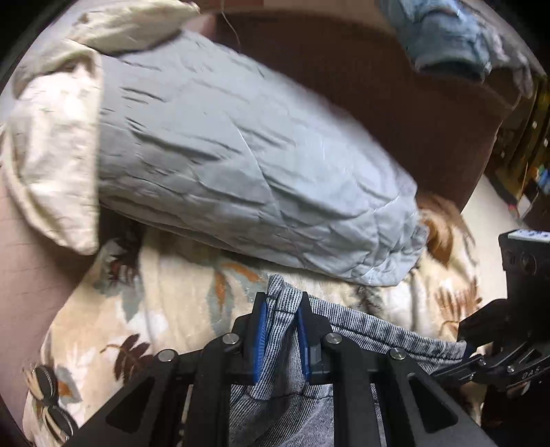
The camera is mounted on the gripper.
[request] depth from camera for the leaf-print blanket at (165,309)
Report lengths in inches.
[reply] about 9.3 inches
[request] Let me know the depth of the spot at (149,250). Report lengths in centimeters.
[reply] about 26.7 centimeters
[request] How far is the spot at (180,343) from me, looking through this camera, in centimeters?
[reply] about 21.4 centimeters
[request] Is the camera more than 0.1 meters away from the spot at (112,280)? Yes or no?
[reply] yes
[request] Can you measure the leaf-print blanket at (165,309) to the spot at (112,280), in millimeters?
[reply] about 103 millimeters
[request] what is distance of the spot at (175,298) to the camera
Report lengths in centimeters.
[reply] about 24.5 centimeters
